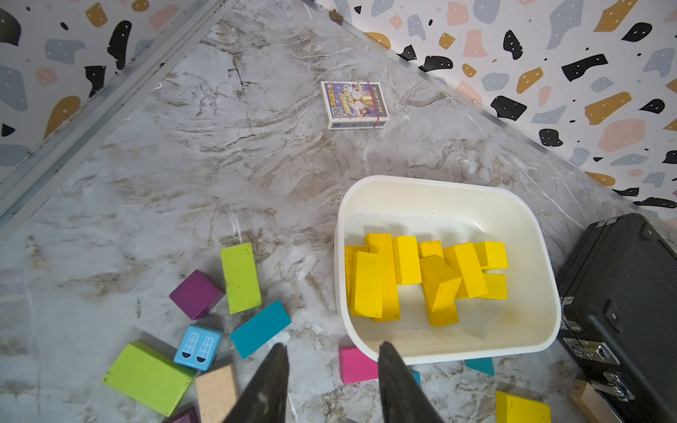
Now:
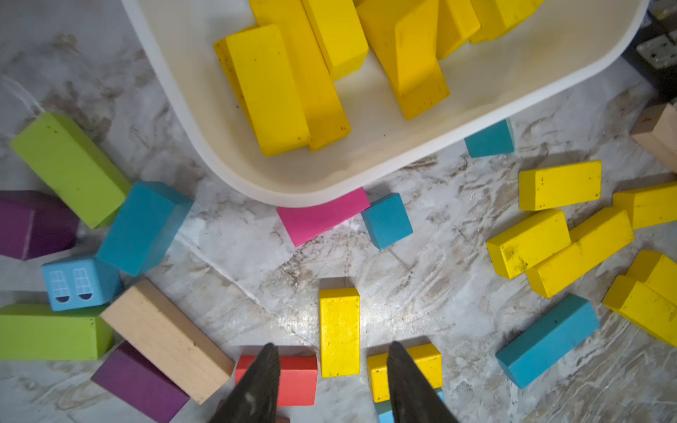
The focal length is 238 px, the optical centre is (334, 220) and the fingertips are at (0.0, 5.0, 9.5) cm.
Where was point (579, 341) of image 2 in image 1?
out of view
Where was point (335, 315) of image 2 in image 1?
out of view
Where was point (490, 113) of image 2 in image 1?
[483, 350]
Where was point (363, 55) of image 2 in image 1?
[417, 283]
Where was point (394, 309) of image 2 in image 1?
out of view
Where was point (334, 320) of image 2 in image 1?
out of view
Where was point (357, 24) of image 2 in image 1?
[419, 269]
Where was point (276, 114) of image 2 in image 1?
[369, 297]
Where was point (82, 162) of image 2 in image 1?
[251, 274]
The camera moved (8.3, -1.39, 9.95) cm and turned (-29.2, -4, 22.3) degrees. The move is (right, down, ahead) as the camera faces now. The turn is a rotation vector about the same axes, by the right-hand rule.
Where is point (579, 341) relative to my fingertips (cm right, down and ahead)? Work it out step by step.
Match in image 1: out of view, so can't triangulate
Estimated depth ~ 20.8 cm
Right of the camera ~ 21.5 cm
Down from the camera ~ 9.9 cm
Offset = (right, down, depth) - fingertips = (21.5, 9.9, 20.8) - (0.0, 5.0, 9.5) = (21.5, 4.9, 11.3) cm
If I closed now, would that point be between the fingertips? no
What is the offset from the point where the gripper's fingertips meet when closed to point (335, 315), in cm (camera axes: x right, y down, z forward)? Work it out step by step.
Match in image 1: out of view, so can't triangulate
Estimated depth ~ 17.3 cm
Right of the camera ~ 0.0 cm
Down from the camera ~ 6.5 cm
Offset = (right, down, depth) - fingertips = (0.0, 6.5, 17.3) - (0.0, 5.0, 9.5) = (0.0, 1.5, 7.8) cm
If I closed now, would that point be between the fingertips? no
